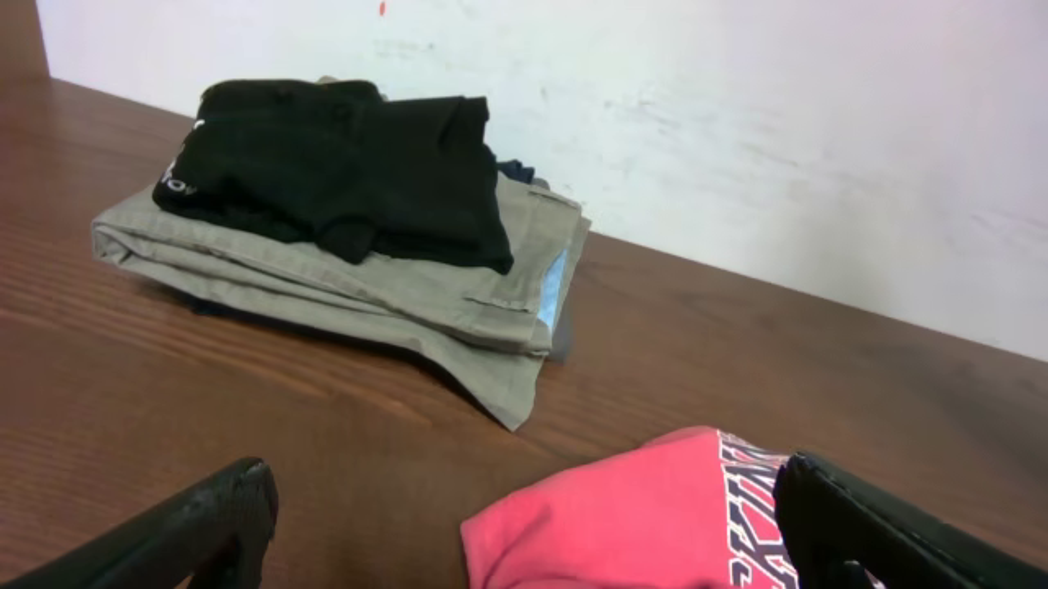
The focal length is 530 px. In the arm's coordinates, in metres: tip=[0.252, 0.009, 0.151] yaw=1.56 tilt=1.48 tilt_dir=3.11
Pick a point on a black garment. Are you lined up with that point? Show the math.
Black garment: pixel (336, 169)
Spot straight below the gripper: below the picture
Error right in the picture ≈ -0.109 m
Error up in the picture ≈ 0.261 m
Picture right, in the arm's axes = (cos(yaw), sin(yaw)) = (cos(1.56), sin(1.56)) = (0.011, 1.000)
Picture up, in the arm's axes = (-sin(yaw), cos(yaw)) = (-1.000, 0.011)
Move = error right × picture right + error up × picture up = -0.109 × (0.011, 1.000) + 0.261 × (-1.000, 0.011) = (-0.262, -0.106) m
New position = tip + move = (0.252, 0.009) + (-0.262, -0.106) = (-0.010, -0.097) m
Distance to move = √((-0.262)² + (-0.106)²) = 0.283 m
Lined up (within 0.02 m)? 0.283 ≥ 0.02, so no
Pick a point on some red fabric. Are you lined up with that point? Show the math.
Red fabric: pixel (562, 550)
Spot straight below the gripper: below the picture
Error right in the picture ≈ 0.059 m
Error up in the picture ≈ 0.086 m
Picture right, in the arm's axes = (cos(yaw), sin(yaw)) = (cos(1.56), sin(1.56)) = (0.011, 1.000)
Picture up, in the arm's axes = (-sin(yaw), cos(yaw)) = (-1.000, 0.011)
Move = error right × picture right + error up × picture up = 0.059 × (0.011, 1.000) + 0.086 × (-1.000, 0.011) = (-0.085, 0.060) m
New position = tip + move = (0.252, 0.009) + (-0.085, 0.060) = (0.167, 0.069) m
Distance to move = √((-0.085)² + 0.060²) = 0.104 m
Lined up (within 0.02 m)? 0.104 ≥ 0.02, so no
